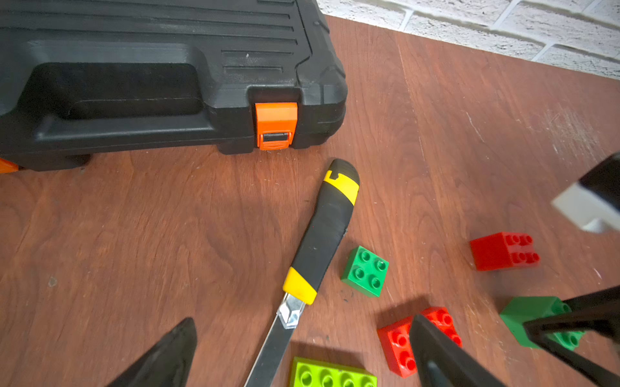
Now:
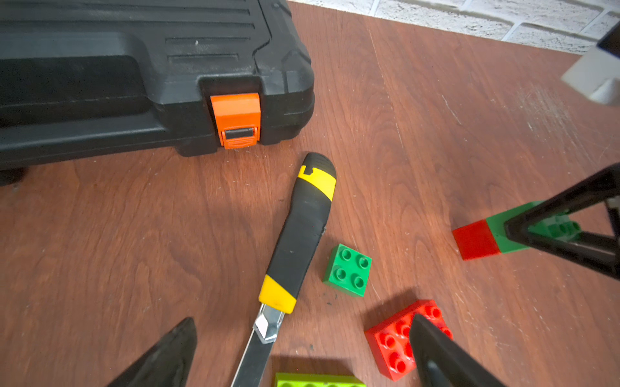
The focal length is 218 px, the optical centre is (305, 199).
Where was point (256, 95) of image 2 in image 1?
[294, 104]
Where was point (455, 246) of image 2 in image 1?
[470, 259]
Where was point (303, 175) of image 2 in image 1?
[328, 179]
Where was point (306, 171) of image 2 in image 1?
[332, 176]
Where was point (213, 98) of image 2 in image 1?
[258, 105]
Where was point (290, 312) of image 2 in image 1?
[310, 303]
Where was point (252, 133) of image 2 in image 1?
[286, 137]
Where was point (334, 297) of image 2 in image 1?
[350, 295]
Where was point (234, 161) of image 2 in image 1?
[266, 161]
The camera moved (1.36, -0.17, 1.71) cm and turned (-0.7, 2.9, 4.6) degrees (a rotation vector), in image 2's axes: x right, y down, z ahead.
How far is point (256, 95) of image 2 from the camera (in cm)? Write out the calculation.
Same point in image 1: (294, 104)
Lens distortion: small, but non-square pixels can throw off triangulation
Depth by eye ~ 17.0 cm
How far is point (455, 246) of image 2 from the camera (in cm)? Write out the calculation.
Same point in image 1: (470, 259)
Lens distortion: small
Without the rotation = (470, 259) rotated by (0.7, -2.9, -4.6) degrees = (457, 242)
Shift in y = 242 - 246 = -4 px, too small to triangulate
Depth by eye ~ 23.3 cm
